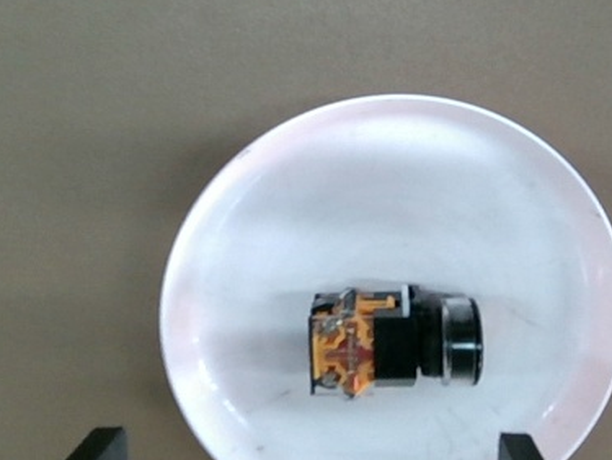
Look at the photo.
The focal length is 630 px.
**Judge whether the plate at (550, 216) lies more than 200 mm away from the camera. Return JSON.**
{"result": true}

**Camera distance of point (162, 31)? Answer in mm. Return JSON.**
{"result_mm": 249}

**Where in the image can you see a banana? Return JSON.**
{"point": null}

